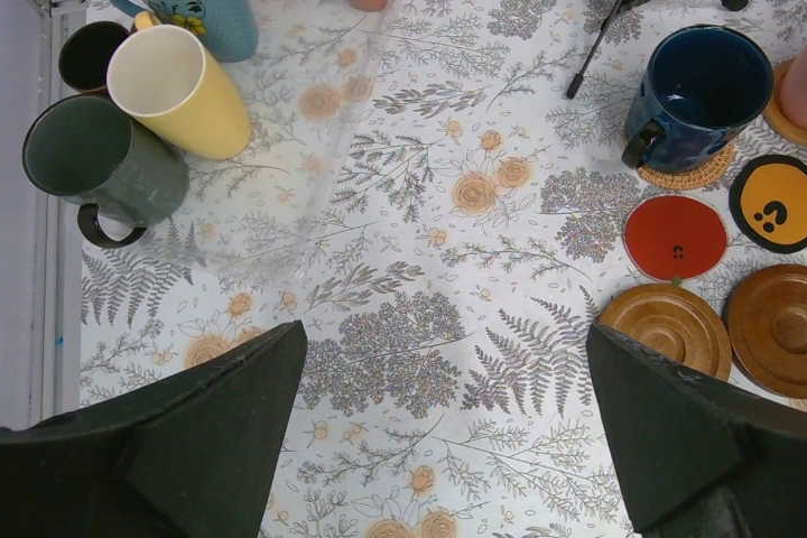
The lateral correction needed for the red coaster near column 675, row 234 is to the right.
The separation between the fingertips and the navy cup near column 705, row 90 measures 386 millimeters.
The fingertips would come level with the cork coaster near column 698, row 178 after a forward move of 258 millimeters.
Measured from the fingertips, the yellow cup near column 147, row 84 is 388 millimeters away.
